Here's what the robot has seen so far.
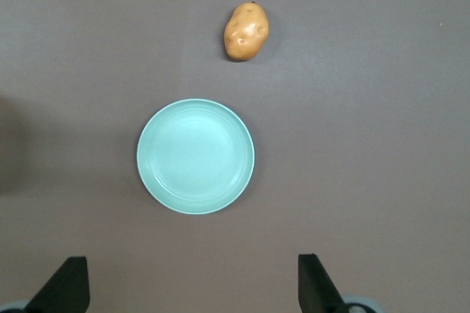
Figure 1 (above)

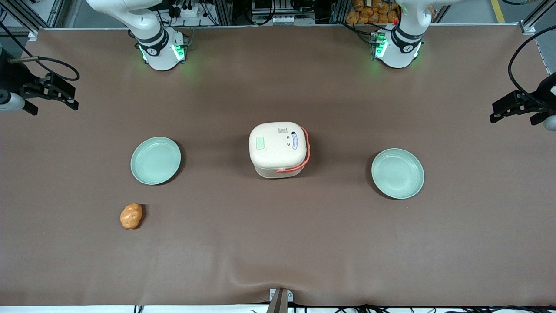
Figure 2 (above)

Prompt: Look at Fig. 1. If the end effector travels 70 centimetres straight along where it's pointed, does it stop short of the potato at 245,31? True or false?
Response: False

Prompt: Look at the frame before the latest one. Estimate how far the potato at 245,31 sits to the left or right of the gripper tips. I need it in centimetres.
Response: 4.7 centimetres right

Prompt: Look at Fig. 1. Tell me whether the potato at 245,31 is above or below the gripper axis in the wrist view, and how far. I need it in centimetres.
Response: 15.3 centimetres up

